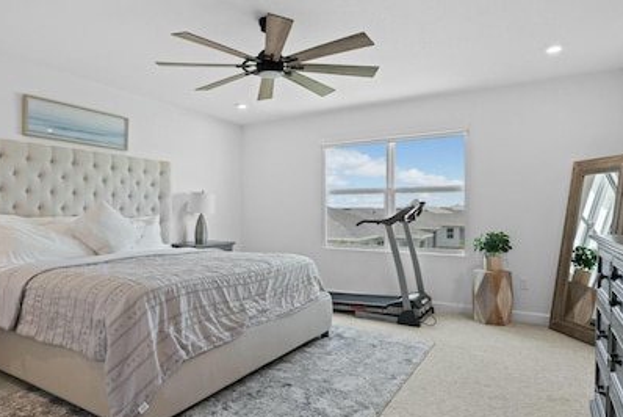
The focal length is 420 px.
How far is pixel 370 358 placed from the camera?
3345 mm

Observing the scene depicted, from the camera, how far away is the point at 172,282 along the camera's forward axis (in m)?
2.32

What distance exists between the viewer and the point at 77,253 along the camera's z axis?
3403mm

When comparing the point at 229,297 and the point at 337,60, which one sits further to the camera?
the point at 337,60

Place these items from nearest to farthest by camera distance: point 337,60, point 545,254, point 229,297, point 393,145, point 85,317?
point 85,317 → point 229,297 → point 337,60 → point 545,254 → point 393,145

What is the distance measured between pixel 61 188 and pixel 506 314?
15.2 feet

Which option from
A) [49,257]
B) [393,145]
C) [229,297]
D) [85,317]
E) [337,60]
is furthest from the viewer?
[393,145]

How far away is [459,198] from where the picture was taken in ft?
16.6

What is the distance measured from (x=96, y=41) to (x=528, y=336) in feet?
15.3

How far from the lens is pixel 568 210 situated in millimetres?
4324

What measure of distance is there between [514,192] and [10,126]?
505 cm

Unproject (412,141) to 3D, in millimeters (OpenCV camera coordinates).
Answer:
(1244, -834, 5322)

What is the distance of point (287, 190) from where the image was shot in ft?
19.9

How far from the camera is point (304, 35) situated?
319cm

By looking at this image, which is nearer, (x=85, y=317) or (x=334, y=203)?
(x=85, y=317)

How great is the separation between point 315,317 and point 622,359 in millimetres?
2339

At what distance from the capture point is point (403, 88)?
15.5 feet

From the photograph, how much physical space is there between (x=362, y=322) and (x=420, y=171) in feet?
6.63

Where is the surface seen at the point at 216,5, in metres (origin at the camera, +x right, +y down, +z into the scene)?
(-0.64, -1.34, 2.72)

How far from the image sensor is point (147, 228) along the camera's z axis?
4.28 m

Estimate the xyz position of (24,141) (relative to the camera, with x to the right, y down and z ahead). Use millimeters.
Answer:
(-2619, -605, 3607)

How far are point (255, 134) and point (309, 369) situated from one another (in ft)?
13.3
